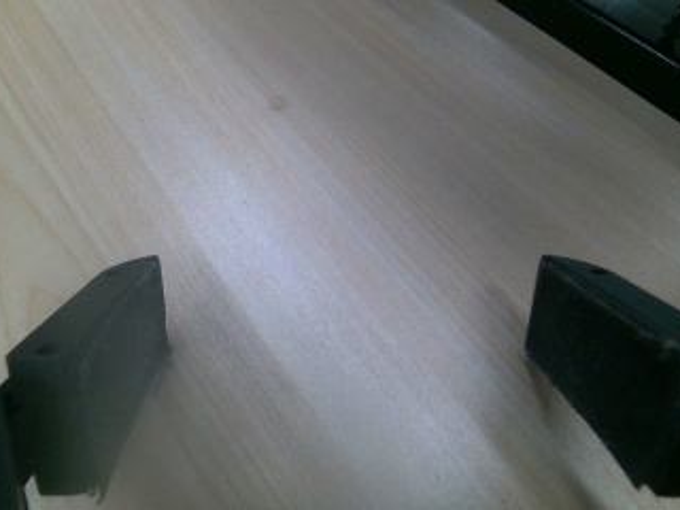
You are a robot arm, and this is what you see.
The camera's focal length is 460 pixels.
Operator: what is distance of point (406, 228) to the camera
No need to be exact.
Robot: 12 cm.
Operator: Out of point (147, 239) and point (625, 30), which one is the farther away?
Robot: Point (625, 30).
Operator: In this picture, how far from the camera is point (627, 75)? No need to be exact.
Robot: 15 cm.
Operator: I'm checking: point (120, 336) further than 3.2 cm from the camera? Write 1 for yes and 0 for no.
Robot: 1
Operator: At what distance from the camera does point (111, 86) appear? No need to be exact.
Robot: 14 cm.
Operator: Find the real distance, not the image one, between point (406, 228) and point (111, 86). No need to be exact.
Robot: 10 cm.
